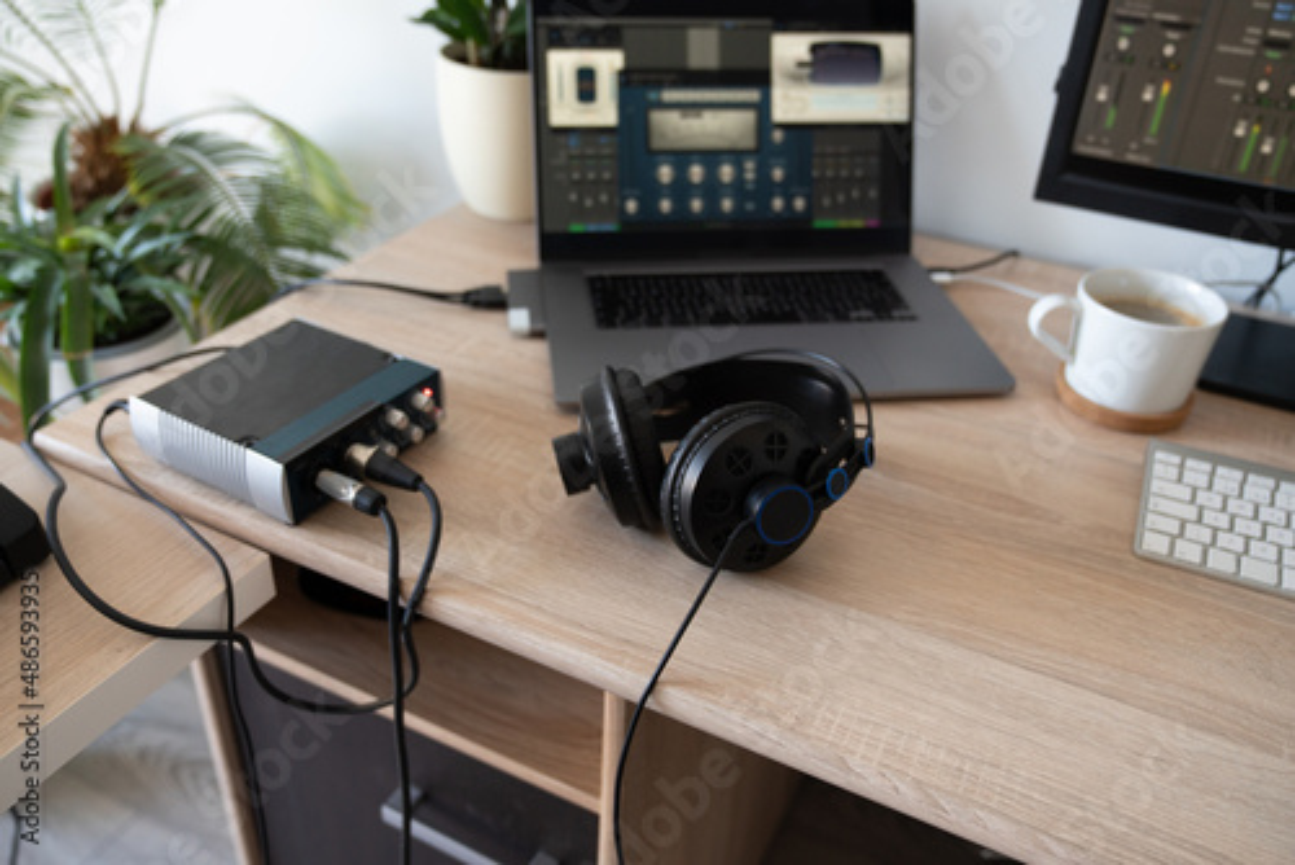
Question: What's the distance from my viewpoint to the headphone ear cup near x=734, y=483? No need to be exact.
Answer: 82 centimeters

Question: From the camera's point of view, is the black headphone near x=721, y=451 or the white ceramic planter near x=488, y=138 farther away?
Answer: the white ceramic planter

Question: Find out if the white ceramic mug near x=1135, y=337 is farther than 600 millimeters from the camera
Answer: yes

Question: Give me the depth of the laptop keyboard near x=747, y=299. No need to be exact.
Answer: 111 centimeters

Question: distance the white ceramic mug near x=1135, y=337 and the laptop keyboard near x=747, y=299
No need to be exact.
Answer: 30 centimeters

